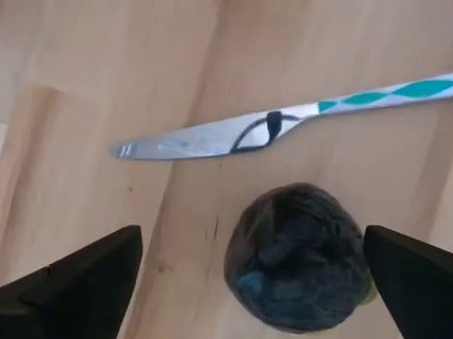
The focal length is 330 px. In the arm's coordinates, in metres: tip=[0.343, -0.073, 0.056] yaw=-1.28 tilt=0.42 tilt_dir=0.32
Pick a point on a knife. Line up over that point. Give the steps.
Knife: at (325, 112)
Going straight down, the gripper lands at: (253, 239)
Error right in the image ≈ 0.039 m
Error up in the image ≈ 0.060 m
Image right, in the arm's axes = (cos(yaw), sin(yaw)) = (cos(-1.28), sin(-1.28)) = (0.287, -0.958)
Image up, in the arm's axes = (-sin(yaw), cos(yaw)) = (0.958, 0.287)
Move = error right × image right + error up × image up = 0.039 × (0.287, -0.958) + 0.060 × (0.958, 0.287) = (0.069, -0.020) m
Target = tip + move = (0.343, -0.073) + (0.069, -0.020) = (0.412, -0.093) m
Distance to move = √(0.069² + (-0.020)²) = 0.072 m
Lined up already (within 0.02 m)? 0.072 ≥ 0.02, so no
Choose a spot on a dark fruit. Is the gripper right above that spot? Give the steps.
Dark fruit: at (298, 257)
Going straight down, the gripper lands at: (253, 239)
Error right in the image ≈ 0.016 m
Error up in the image ≈ -0.006 m
Image right, in the arm's axes = (cos(yaw), sin(yaw)) = (cos(-1.28), sin(-1.28)) = (0.287, -0.958)
Image up, in the arm's axes = (-sin(yaw), cos(yaw)) = (0.958, 0.287)
Move = error right × image right + error up × image up = 0.016 × (0.287, -0.958) + (-0.006) × (0.958, 0.287) = (-0.001, -0.017) m
Target = tip + move = (0.343, -0.073) + (-0.001, -0.017) = (0.342, -0.090) m
Distance to move = √((-0.001)² + (-0.017)²) = 0.017 m
Lined up (within 0.02 m)? 0.017 < 0.02, so yes
